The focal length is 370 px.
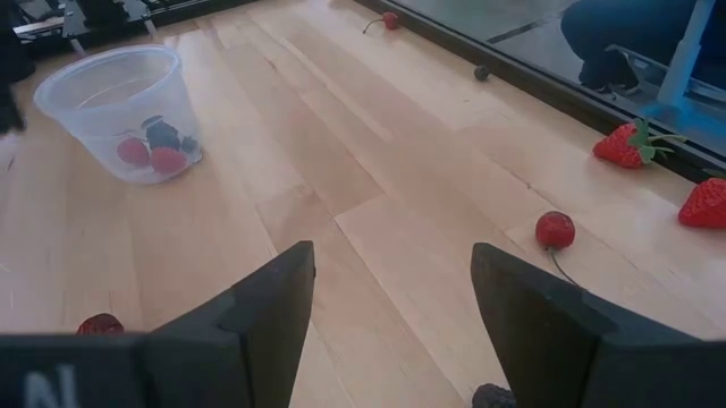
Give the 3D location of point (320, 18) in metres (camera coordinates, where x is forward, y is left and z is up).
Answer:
(0.552, 0.063, 0.278)

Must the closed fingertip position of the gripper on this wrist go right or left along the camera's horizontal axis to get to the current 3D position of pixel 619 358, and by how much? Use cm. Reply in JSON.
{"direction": "right", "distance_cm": 2.8}

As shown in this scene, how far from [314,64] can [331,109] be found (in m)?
0.112

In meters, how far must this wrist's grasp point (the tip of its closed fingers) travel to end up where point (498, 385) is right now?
0.117

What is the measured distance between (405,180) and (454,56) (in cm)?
22.6

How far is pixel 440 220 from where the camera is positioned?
0.255 m

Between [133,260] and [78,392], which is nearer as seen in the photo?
[78,392]

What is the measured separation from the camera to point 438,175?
0.287 m

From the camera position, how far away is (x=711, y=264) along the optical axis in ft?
0.709

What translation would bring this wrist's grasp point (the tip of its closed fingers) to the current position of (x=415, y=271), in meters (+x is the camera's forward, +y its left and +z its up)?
(0.119, -0.023, -0.025)

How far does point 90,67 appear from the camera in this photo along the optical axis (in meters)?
0.307

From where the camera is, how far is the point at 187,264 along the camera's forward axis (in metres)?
0.253

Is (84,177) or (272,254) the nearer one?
(272,254)

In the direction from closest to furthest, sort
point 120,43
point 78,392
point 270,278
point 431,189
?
point 78,392, point 270,278, point 431,189, point 120,43

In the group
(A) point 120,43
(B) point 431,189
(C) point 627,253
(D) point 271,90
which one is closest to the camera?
(C) point 627,253

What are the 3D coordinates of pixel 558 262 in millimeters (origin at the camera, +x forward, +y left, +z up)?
(227, -123, -38)

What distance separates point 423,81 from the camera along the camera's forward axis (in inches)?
15.63

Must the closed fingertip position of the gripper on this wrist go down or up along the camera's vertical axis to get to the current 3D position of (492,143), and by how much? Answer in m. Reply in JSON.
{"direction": "up", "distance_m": 0.068}

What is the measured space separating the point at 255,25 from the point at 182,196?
1.204 feet

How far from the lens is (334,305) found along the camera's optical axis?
0.710ft

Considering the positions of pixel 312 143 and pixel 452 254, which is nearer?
pixel 452 254

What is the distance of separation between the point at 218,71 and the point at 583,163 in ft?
1.366

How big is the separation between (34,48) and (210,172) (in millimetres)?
461

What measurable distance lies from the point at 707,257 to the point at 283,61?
44.6 cm

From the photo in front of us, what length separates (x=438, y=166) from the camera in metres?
0.295

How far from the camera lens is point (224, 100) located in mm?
406

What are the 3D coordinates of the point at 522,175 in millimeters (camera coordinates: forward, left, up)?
(279, -123, 21)
